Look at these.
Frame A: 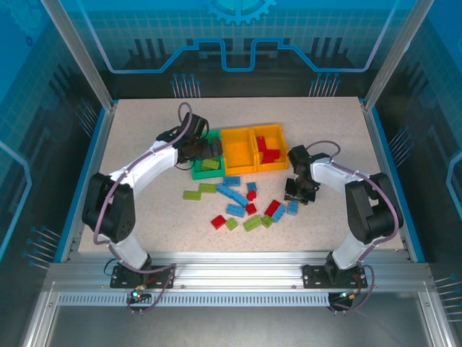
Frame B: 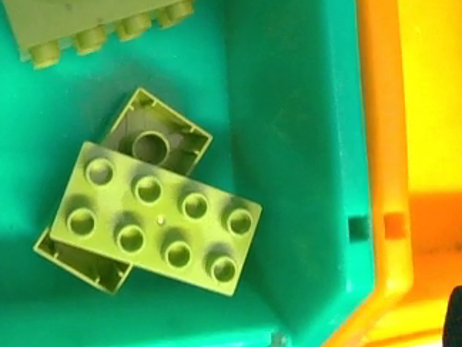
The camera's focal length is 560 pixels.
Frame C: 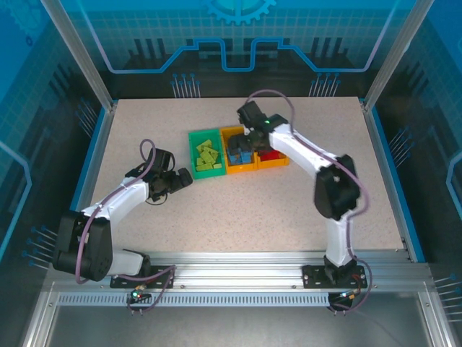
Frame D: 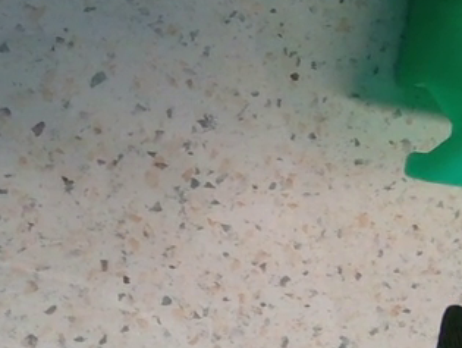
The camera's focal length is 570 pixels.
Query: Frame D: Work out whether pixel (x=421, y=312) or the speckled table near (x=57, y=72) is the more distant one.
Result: pixel (x=421, y=312)
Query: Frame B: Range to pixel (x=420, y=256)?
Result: 9.8 in
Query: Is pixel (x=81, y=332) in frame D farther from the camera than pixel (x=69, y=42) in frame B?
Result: no
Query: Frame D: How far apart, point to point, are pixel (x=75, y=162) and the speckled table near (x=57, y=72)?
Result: 0.9 in
